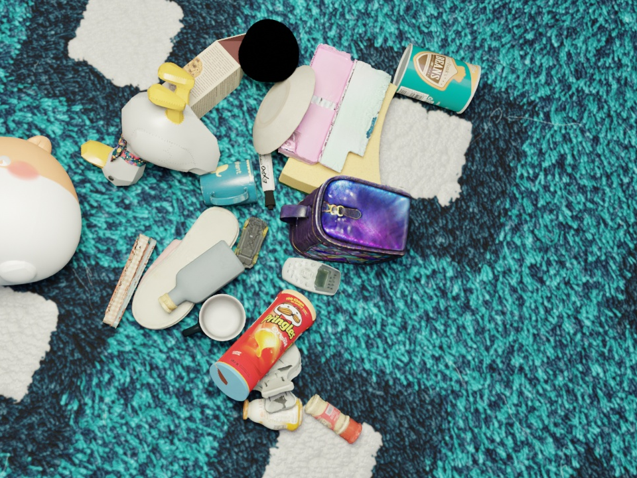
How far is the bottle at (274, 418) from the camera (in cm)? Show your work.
Edges: (243, 416), (302, 413)
Physical size parallel to the image plane ≈ 11.0 cm
Size in pixels = √((302 − 243)² + (416 − 413)²) = 59 px
Focal length ≈ 610 px
Depth = focal length × physical size ÷ size in pixels = 610 × 11.0 ÷ 59 = 113.7 cm
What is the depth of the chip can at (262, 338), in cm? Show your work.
Edges: (307, 298), (220, 390)
Physical size parallel to the image plane ≈ 22.6 cm
Size in pixels = √((307 − 220)² + (390 − 298)²) = 127 px
Depth = focal length × physical size ÷ size in pixels = 610 × 22.6 ÷ 127 = 108.6 cm
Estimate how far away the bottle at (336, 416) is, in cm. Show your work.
Edges: (308, 401), (358, 436)
Physical size parallel to the image plane ≈ 11.5 cm
Size in pixels = √((358 − 308)² + (436 − 401)²) = 61 px
Depth = focal length × physical size ÷ size in pixels = 610 × 11.5 ÷ 61 = 115.0 cm
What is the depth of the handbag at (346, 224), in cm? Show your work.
Edges: (280, 220), (408, 220)
Physical size parallel to the image plane ≈ 23.6 cm
Size in pixels = 408 − 280 = 128 px
Depth = focal length × physical size ÷ size in pixels = 610 × 23.6 ÷ 128 = 112.5 cm
